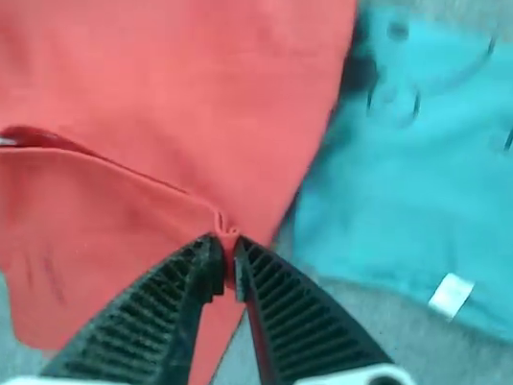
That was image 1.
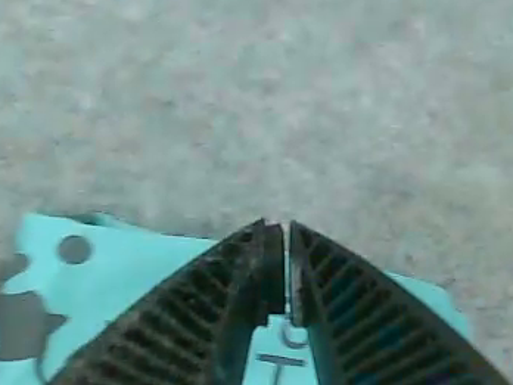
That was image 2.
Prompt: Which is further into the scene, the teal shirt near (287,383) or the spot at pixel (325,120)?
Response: the spot at pixel (325,120)

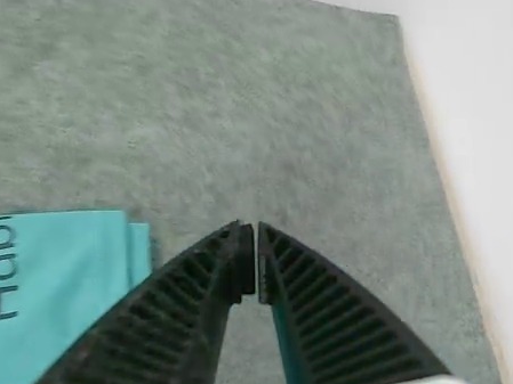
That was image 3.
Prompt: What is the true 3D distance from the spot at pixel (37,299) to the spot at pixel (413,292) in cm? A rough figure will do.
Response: 26 centimeters

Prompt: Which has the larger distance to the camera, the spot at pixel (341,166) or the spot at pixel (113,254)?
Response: the spot at pixel (341,166)

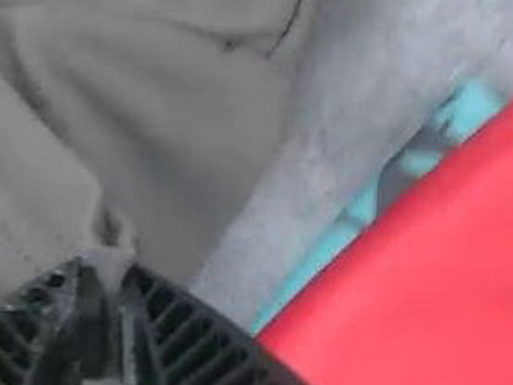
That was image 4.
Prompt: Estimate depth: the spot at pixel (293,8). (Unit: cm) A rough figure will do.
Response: 20 centimeters

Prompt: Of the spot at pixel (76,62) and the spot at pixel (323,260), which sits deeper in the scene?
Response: the spot at pixel (323,260)

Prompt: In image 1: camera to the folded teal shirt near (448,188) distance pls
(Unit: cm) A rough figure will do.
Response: 23 centimeters

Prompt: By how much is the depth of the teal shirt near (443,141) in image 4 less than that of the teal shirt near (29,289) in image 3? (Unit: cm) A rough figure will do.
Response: 5 centimeters

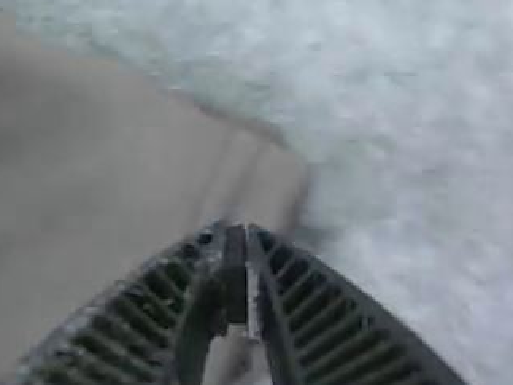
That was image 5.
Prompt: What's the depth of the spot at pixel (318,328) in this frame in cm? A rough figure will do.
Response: 11 centimeters

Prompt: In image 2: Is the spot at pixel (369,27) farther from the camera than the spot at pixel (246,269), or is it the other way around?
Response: the spot at pixel (369,27)

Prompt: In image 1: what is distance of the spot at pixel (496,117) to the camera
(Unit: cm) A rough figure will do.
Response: 23 centimeters

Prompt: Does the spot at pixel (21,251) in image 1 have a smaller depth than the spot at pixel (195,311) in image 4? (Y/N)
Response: N

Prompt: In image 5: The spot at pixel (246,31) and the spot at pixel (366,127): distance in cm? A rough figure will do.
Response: 4 centimeters

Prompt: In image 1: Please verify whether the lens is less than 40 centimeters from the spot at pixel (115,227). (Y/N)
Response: Y

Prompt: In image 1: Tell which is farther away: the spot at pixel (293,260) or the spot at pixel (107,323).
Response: the spot at pixel (293,260)

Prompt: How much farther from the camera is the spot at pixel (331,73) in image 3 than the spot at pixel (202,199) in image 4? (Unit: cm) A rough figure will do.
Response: 23 centimeters

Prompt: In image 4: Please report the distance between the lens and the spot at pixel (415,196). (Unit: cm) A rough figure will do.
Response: 21 centimeters

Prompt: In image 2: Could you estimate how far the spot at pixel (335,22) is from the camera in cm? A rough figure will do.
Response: 29 centimeters

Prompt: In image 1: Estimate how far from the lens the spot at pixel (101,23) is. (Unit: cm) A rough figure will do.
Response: 21 centimeters

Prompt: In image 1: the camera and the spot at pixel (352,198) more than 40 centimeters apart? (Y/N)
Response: N

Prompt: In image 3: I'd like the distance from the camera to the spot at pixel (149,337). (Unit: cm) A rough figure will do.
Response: 10 centimeters

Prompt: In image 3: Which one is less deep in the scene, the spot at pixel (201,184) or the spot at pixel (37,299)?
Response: the spot at pixel (37,299)

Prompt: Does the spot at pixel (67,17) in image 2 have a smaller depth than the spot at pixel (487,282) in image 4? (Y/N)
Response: N

